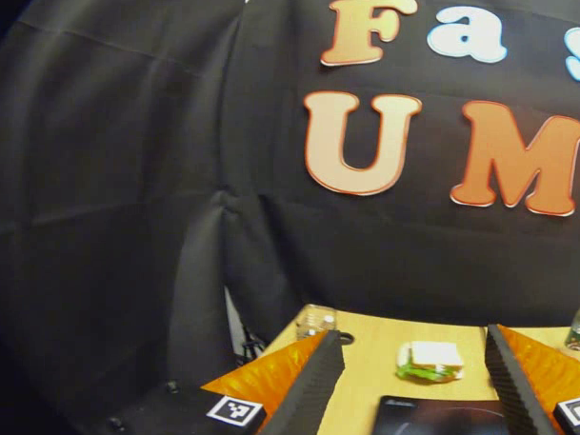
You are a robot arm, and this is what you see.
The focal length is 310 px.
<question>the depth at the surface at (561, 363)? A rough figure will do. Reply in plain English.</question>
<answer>The depth is 65 mm.</answer>
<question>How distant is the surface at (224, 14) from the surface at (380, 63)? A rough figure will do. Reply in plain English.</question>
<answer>About 551 mm.</answer>
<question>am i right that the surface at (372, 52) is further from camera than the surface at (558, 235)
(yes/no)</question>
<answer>yes</answer>
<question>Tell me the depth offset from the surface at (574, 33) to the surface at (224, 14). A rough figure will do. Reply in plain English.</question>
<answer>384 mm more distance.</answer>
